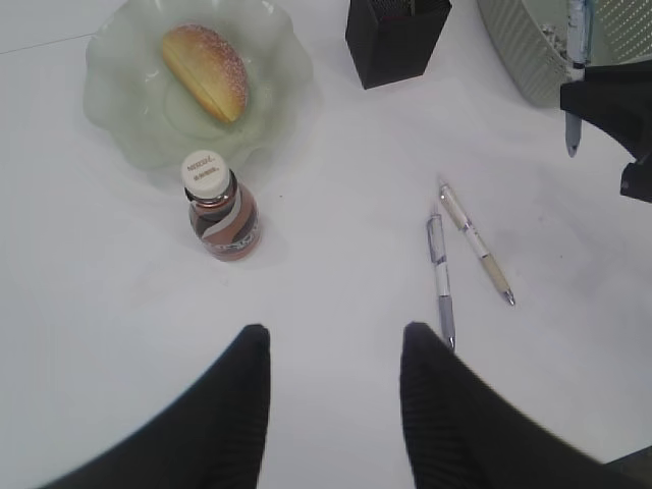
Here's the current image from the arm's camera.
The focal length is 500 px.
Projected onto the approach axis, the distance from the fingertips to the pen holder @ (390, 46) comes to 421mm.
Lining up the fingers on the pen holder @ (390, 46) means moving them 57mm right and 62mm up.
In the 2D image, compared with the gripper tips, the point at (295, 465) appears lower.
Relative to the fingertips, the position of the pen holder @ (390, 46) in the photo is higher.
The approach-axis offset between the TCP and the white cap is 234mm.
